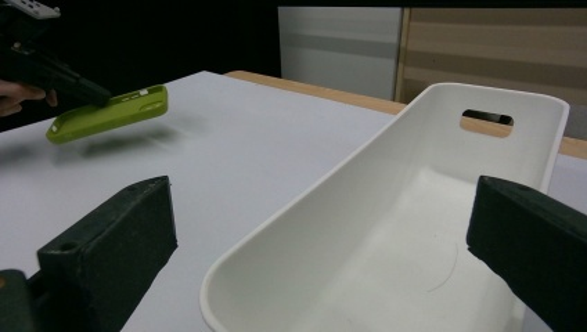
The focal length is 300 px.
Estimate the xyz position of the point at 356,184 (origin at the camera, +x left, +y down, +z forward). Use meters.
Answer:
(-0.042, 0.012, 0.197)

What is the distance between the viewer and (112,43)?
40.68 inches

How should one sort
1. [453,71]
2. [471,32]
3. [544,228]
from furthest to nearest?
[453,71] → [471,32] → [544,228]

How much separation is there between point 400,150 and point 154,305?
8.61 inches

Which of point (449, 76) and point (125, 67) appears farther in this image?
point (449, 76)

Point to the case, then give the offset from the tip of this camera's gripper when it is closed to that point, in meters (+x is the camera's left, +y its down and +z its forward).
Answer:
(111, 114), offset (0.252, -0.076, 0.288)

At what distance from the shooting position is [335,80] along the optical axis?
67.90 inches

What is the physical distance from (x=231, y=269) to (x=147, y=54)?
1232mm

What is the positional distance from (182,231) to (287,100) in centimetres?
32.6

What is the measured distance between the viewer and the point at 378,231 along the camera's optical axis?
0.250 metres

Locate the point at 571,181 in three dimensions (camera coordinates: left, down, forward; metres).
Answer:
(-0.269, 0.016, 0.288)

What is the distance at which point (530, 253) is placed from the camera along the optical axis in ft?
0.235

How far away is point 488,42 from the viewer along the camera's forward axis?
1.210m

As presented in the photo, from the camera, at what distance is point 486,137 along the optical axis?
0.267 metres

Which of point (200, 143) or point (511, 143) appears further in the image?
point (200, 143)

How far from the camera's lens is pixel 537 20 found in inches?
42.58

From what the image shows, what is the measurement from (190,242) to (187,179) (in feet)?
0.341

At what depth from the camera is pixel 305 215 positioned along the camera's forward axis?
15.9cm
